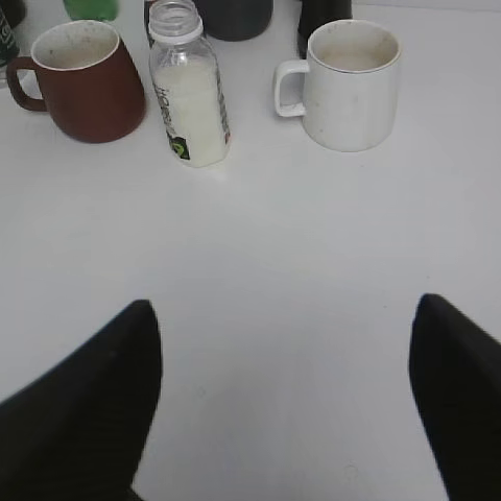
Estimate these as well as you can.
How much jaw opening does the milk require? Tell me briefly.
Approximately 51 mm.

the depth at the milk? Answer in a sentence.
It's about 398 mm away.

